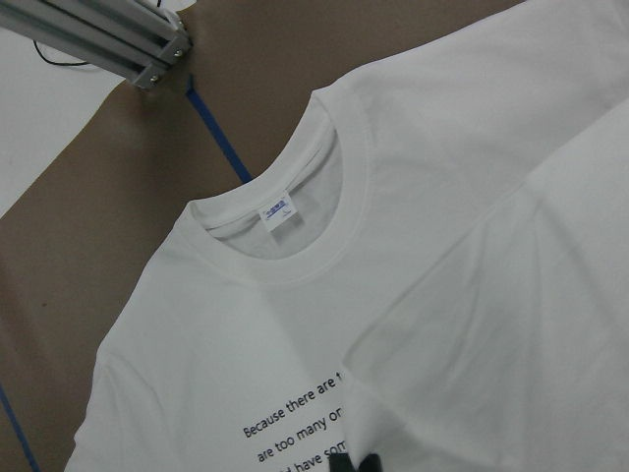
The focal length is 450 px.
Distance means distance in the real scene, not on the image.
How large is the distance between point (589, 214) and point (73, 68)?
2.087 feet

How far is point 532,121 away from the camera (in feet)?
1.023

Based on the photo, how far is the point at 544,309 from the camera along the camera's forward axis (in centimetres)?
28.5

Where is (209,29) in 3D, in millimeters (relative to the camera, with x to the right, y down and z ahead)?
(-95, -184, 408)

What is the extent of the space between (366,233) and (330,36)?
16.2cm

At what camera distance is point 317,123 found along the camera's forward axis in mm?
371

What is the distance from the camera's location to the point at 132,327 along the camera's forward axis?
44.4cm

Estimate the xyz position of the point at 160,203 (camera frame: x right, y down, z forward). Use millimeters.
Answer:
(-147, -30, 431)

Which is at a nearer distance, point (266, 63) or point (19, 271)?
point (266, 63)

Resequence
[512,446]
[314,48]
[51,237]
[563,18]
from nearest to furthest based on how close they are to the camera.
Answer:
[512,446] < [563,18] < [314,48] < [51,237]

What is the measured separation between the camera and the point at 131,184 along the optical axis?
17.49 inches

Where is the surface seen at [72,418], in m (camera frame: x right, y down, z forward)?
(-0.255, 0.193, 0.475)

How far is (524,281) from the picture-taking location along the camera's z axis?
285 mm

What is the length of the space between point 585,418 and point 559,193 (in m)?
0.141

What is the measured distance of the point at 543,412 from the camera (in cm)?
28.2

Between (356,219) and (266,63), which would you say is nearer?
(356,219)

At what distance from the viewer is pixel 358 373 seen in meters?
0.214

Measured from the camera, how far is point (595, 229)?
0.282 meters

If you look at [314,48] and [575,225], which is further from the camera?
[314,48]

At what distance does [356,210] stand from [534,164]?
0.130 metres

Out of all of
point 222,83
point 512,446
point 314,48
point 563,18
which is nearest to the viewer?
point 512,446

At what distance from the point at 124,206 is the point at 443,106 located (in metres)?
0.311

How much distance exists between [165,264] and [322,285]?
0.159 m
